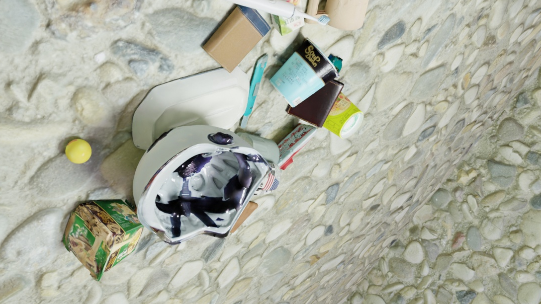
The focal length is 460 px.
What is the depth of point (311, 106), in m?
1.06
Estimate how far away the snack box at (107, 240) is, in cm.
88.3
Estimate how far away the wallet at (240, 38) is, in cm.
82.0
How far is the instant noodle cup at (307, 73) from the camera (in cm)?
96.7
